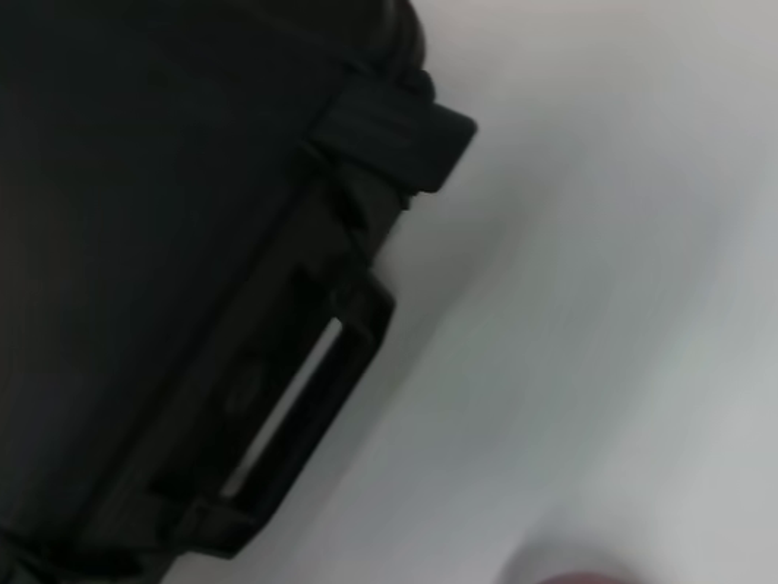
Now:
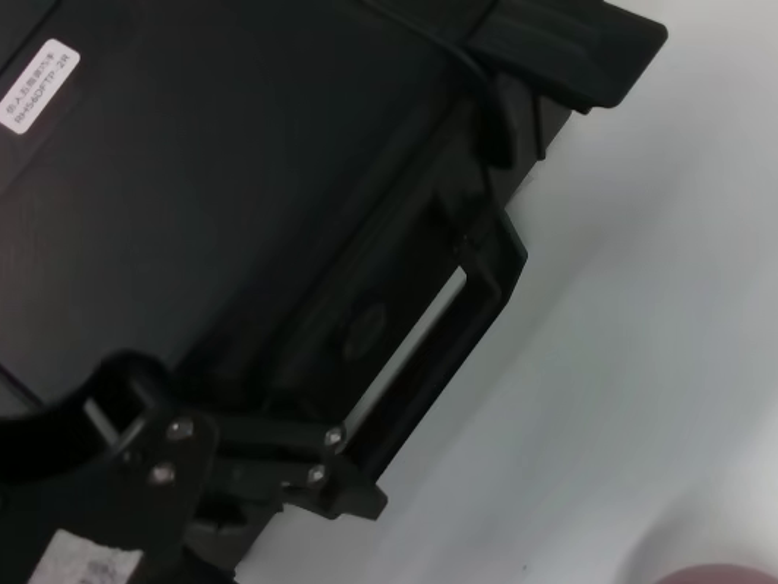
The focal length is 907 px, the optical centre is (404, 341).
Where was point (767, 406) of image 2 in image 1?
[617, 423]
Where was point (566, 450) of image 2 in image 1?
[444, 476]
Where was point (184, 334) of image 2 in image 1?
[68, 413]
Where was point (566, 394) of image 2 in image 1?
[441, 424]
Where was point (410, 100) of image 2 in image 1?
[264, 185]
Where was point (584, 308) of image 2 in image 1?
[452, 344]
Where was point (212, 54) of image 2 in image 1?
[78, 149]
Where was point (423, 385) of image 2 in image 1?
[307, 428]
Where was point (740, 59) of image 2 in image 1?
[577, 110]
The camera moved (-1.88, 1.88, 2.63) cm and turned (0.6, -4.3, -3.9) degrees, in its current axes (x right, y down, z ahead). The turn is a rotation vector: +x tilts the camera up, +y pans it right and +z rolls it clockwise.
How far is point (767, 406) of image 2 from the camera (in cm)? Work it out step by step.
Same point in image 1: (617, 423)
Lens distortion: small
Corrected for the turn = (617, 423) rotated by (-0.6, 4.3, 3.9) degrees = (684, 451)
Parallax in x = 684 - 767 = -83 px
Pixels from centre = 684 - 404 = 280 px
Depth = (focal length · move right - pixels from centre · move ahead) / parallax = (907 · (-1.88) - 280 · 2.63) / (-83) = (-1705.16 - 736.4) / (-83) = -2441.56 / (-83) = 29.4 cm
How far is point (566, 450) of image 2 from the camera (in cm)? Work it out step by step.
Same point in image 1: (444, 476)
Lens distortion: small
Corrected for the turn = (444, 476) rotated by (-0.6, 4.3, 3.9) degrees = (503, 491)
Parallax in x = 503 - 566 = -63 px
Pixels from centre = 503 - 404 = 99 px
Depth = (focal length · move right - pixels from centre · move ahead) / parallax = (907 · (-1.88) - 99 · 2.63) / (-63) = (-1705.16 - 260.37) / (-63) = -1965.53 / (-63) = 31.2 cm
